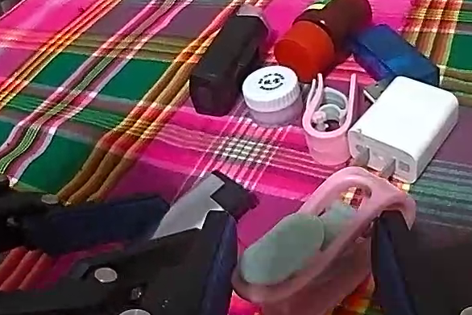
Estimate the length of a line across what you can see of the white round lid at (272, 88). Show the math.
Physical size ≈ 2.7 cm
Opposite edges: (242, 94), (299, 83)
Apparent size = √((299 - 242)² + (94 - 83)²) = 58 px
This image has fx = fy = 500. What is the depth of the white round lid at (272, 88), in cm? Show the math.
Depth = focal length · physical size / apparent size = 500 · 2.7 / 58 = 23.3 cm
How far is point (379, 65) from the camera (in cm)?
24.2
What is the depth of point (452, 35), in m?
0.274
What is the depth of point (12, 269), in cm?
19.0
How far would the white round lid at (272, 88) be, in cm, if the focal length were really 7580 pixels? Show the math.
Depth = focal length · physical size / apparent size = 7580 · 2.7 / 58 = 352.9 cm
